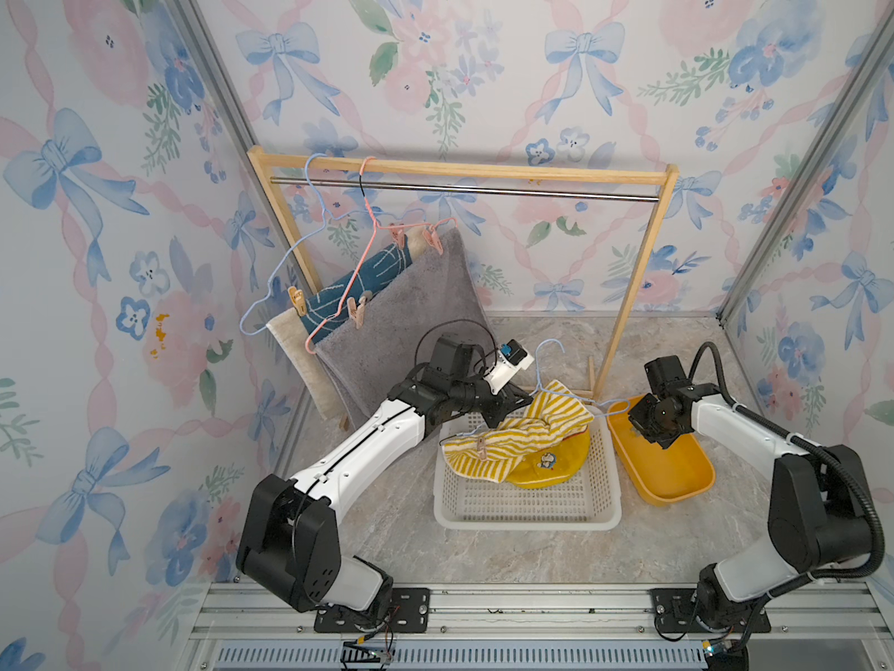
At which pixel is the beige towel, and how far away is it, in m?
(290, 331), 0.713 m
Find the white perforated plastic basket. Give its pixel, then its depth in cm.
(590, 499), 87.5 cm
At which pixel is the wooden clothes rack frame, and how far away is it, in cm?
(261, 159), 60.3 cm
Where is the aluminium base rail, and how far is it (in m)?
(523, 627), 0.748 m
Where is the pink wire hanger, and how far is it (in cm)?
(339, 312), 65.5 cm
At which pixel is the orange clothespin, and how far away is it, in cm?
(296, 296), 66.6 cm
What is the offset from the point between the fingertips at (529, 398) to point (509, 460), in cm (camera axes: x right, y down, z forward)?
-3.8, 13.4, 7.1
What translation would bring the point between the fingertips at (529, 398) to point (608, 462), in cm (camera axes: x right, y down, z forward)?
16.2, 13.3, 4.9
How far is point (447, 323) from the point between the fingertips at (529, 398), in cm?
23.4
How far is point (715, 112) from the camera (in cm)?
84.7
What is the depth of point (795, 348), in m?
0.983
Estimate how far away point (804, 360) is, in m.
0.953
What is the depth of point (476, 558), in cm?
81.5
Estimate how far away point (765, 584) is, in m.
0.569
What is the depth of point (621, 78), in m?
0.804
